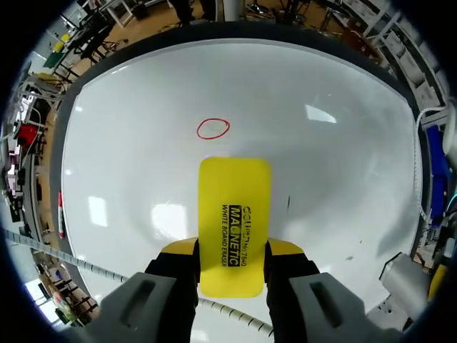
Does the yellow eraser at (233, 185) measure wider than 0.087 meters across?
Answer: No.
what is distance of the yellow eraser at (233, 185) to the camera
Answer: About 93 millimeters.
